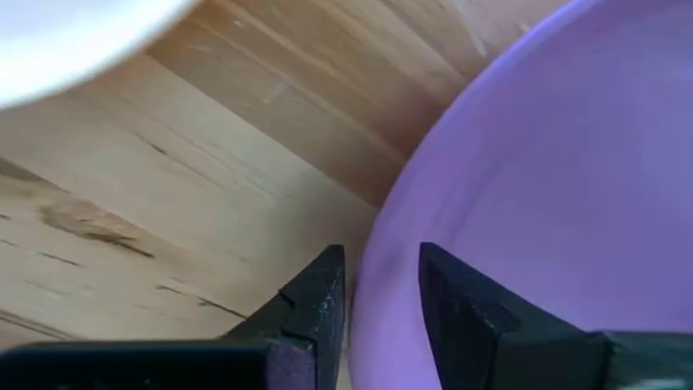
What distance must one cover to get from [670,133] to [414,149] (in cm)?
7.7

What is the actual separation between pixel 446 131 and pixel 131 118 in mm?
83

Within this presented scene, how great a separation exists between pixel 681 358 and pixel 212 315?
0.395 ft

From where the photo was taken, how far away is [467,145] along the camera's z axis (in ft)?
0.34

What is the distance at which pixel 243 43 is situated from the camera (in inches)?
3.70

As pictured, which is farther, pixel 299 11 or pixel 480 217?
pixel 480 217

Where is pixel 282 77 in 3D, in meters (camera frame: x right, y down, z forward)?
(-0.016, -0.030, 0.098)

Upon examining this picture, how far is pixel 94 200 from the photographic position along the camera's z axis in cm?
10.6

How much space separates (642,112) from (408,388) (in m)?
0.12

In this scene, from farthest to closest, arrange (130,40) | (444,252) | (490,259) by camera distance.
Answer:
1. (490,259)
2. (444,252)
3. (130,40)

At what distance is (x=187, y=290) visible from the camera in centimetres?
12.1

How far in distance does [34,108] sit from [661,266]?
0.644 feet

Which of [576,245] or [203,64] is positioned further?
[576,245]

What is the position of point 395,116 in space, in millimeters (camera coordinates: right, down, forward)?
(14, -22, 106)

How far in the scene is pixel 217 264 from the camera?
0.388 feet

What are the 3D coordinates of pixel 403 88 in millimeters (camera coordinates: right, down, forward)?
(15, -29, 103)

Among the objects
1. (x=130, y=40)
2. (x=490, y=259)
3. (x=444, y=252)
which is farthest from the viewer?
(x=490, y=259)

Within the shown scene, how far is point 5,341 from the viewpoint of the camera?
0.12m

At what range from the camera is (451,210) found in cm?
11.3

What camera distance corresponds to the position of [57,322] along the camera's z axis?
12.0 centimetres

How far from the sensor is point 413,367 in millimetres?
135

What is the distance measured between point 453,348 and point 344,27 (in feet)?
0.26

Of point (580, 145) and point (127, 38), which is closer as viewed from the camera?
point (127, 38)
